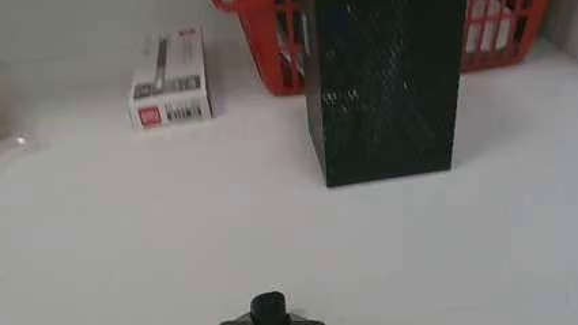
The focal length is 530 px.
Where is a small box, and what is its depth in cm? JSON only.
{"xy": [172, 79], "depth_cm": 40.2}
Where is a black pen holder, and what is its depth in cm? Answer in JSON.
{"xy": [384, 61], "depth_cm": 25.9}
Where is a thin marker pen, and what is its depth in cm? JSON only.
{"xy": [269, 317], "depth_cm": 19.6}
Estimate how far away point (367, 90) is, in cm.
26.8
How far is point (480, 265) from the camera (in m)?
0.244
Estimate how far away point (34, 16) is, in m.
0.520
